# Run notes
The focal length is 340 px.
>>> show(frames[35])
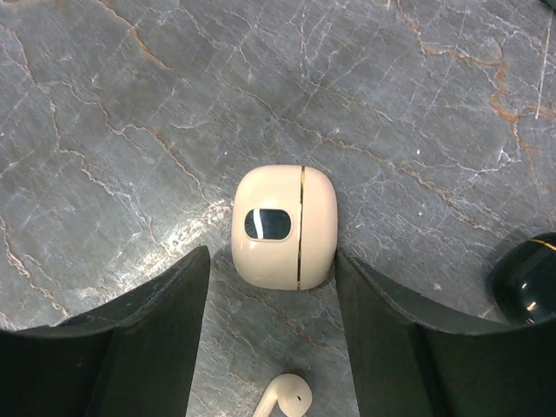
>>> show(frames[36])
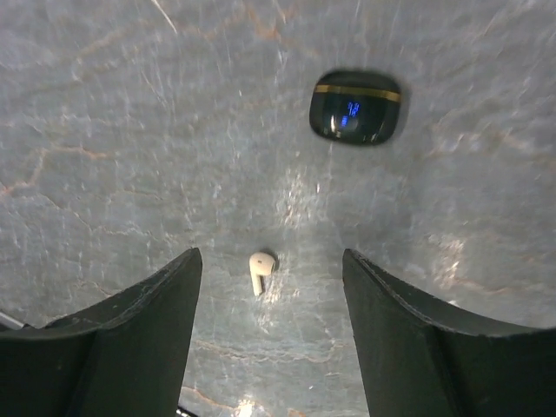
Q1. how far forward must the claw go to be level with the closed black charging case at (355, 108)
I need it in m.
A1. Approx. 0.091 metres.

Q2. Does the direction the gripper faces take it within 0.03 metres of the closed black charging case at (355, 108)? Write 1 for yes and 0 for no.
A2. 0

